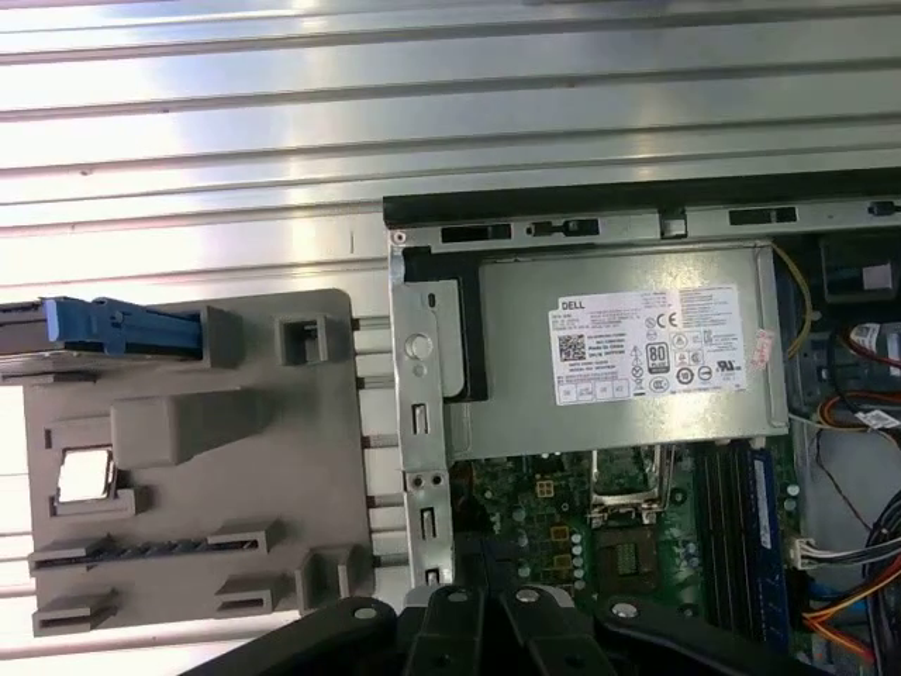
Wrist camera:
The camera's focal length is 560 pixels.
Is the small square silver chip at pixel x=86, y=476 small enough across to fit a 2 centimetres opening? No
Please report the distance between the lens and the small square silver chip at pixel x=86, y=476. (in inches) 13.9 inches.
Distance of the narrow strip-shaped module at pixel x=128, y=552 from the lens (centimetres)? About 35.0 centimetres from the camera.
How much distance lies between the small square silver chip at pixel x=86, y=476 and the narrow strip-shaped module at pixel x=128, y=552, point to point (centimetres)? Around 5.6 centimetres.
